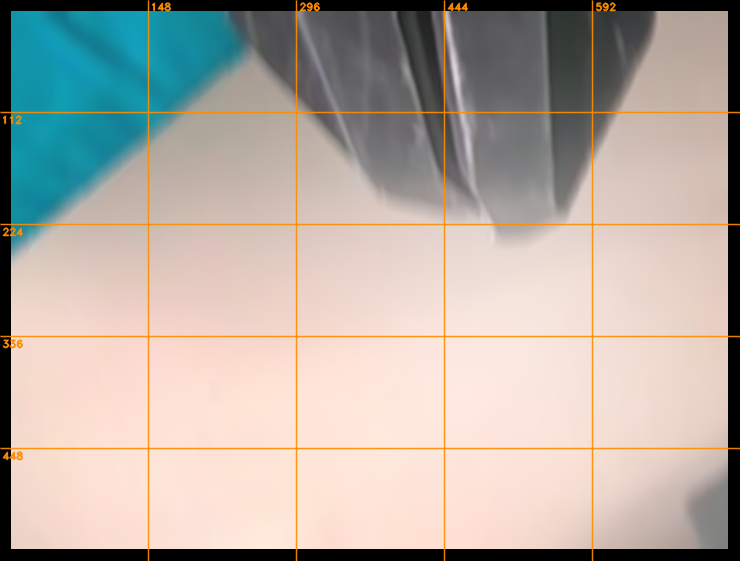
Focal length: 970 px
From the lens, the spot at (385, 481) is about 26 centimetres away.
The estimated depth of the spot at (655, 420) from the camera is 26 centimetres.
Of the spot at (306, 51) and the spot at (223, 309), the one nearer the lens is the spot at (306, 51).
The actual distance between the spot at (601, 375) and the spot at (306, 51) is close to 19 centimetres.
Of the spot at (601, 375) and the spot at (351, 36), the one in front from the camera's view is the spot at (351, 36).
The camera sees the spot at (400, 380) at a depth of 24 centimetres.
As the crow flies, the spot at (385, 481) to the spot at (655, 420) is 8 centimetres.
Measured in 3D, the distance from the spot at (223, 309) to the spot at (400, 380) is 5 centimetres.
